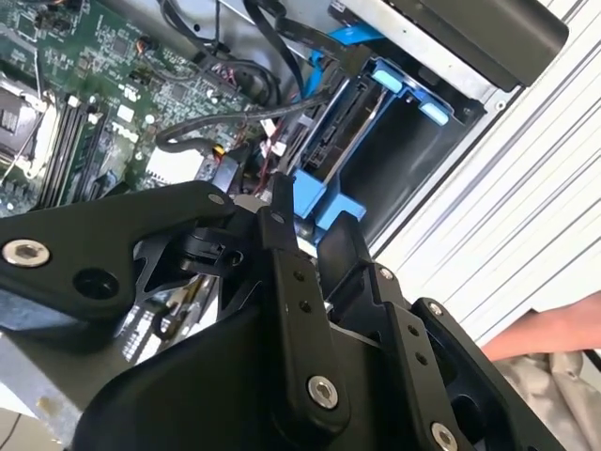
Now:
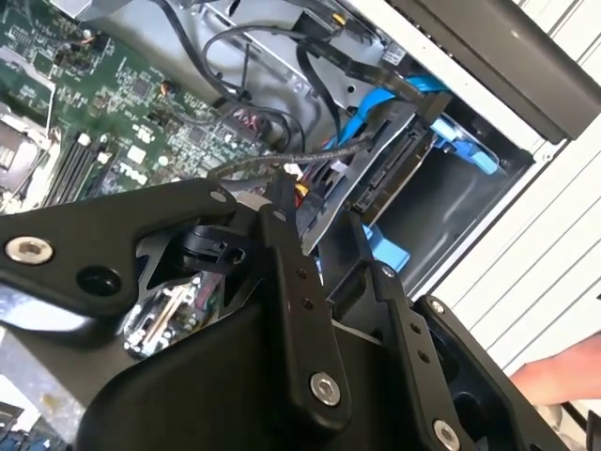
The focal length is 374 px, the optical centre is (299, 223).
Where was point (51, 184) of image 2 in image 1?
[53, 145]
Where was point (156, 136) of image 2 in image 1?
[141, 95]
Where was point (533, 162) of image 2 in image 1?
[485, 111]
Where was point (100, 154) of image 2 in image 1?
[90, 115]
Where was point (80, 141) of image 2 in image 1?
[70, 103]
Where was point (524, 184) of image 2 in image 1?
[476, 136]
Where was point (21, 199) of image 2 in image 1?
[30, 160]
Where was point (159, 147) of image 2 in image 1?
[145, 106]
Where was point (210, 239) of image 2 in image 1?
on the gripper
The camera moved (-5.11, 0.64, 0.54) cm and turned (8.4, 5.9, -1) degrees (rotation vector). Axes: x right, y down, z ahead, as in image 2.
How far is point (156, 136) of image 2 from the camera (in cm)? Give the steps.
Same point in image 1: (141, 95)
Lens distortion: small
Without the rotation = (141, 95) rotated by (-8.4, -5.9, 1) degrees = (103, 146)
Shift in x = 103 - 156 = -53 px
Pixels from centre = 103 - 299 = -196 px
Depth = (focal length × move right - pixels from centre × move ahead) / shift = (374 × (-5.11) - (-196) × 0.54) / (-53) = (-1911.14 - (-105.84)) / (-53) = -1805.3 / (-53) = 34.1 cm
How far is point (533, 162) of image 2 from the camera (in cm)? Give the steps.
Same point in image 1: (485, 111)
Lens distortion: small
Without the rotation = (485, 111) rotated by (-8.4, -5.9, 1) degrees = (436, 175)
Shift in x = 436 - 533 = -97 px
Pixels from centre = 436 - 299 = 137 px
Depth = (focal length × move right - pixels from centre × move ahead) / shift = (374 × (-5.11) - 137 × 0.54) / (-97) = (-1911.14 - 73.98) / (-97) = -1985.12 / (-97) = 20.5 cm
